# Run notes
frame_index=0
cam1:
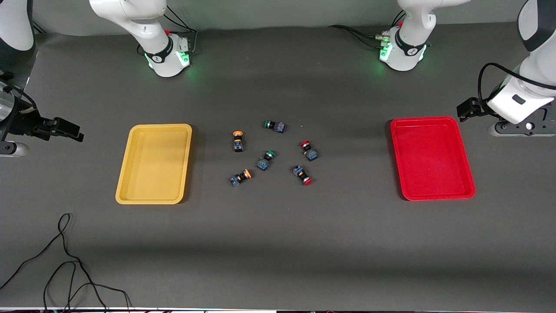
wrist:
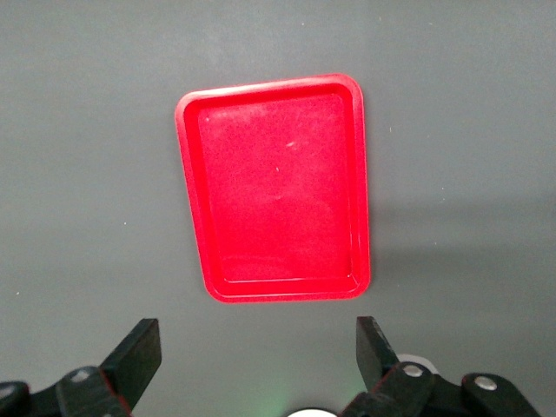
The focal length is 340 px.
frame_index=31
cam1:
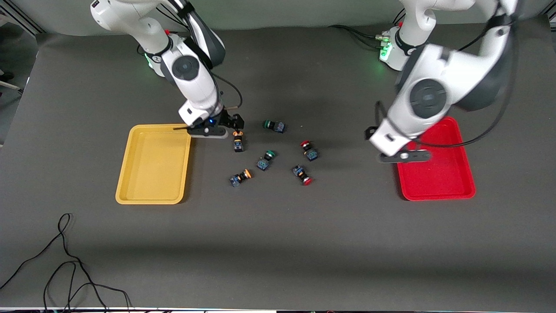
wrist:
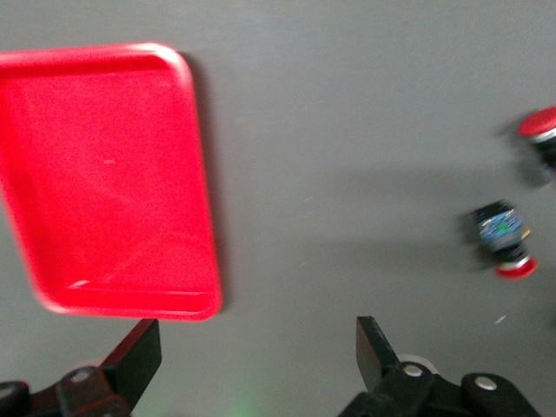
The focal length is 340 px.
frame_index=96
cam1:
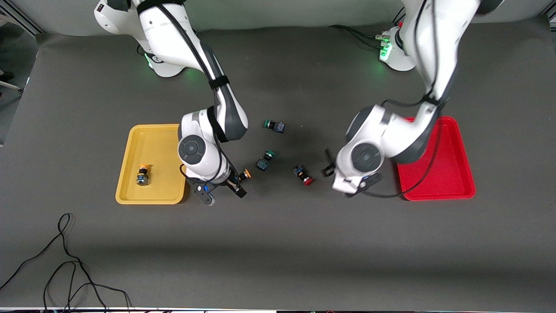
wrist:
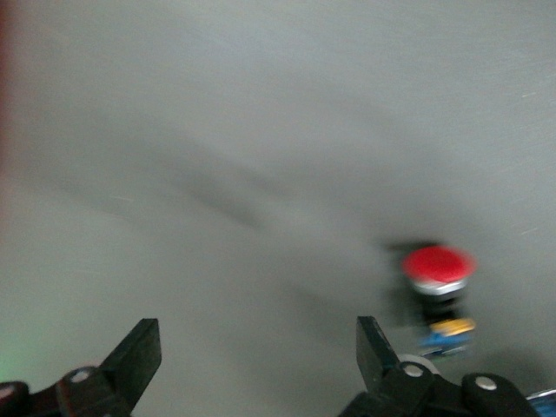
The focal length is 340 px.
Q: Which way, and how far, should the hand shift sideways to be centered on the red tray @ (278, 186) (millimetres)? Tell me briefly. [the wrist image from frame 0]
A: Just about 6 millimeters to the right.
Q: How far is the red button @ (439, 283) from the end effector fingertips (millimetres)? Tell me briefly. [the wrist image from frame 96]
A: About 124 millimeters from the red button @ (439, 283).
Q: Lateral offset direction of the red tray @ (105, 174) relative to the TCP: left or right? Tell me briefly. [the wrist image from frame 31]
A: From what I can see, left.
